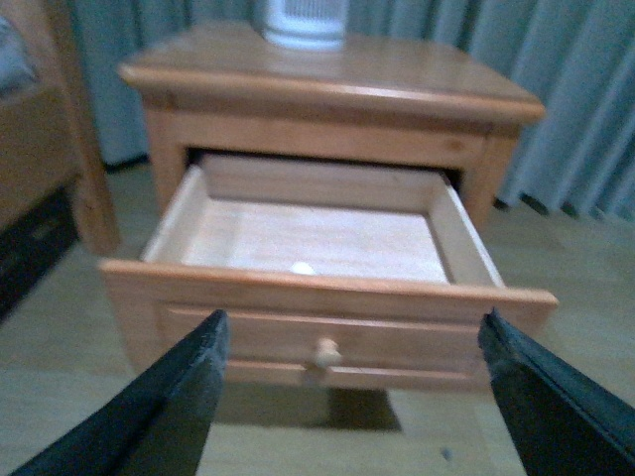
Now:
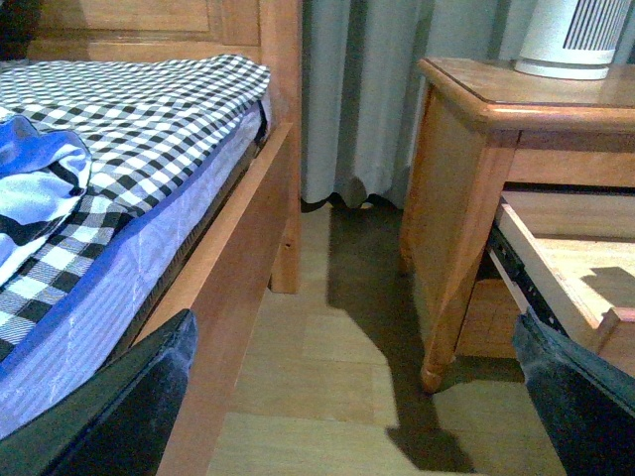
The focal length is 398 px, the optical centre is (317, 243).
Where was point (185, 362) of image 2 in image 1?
on the gripper
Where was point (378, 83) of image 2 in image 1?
hidden
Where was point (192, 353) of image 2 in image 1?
on the gripper
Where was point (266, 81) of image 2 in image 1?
hidden
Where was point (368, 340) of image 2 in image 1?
hidden
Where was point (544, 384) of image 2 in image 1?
on the gripper
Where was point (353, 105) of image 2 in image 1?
hidden
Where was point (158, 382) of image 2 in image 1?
on the gripper
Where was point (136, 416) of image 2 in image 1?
on the gripper
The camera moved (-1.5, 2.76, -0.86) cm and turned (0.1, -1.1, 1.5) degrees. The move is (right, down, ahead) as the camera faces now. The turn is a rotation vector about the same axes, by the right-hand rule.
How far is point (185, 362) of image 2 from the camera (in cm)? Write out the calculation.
Match in image 1: it moves with the camera, so can't triangulate
Depth by eye ≈ 9.5 cm
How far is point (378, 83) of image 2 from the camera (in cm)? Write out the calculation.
Match in image 1: hidden, so can't triangulate
Depth by eye ≈ 101.4 cm
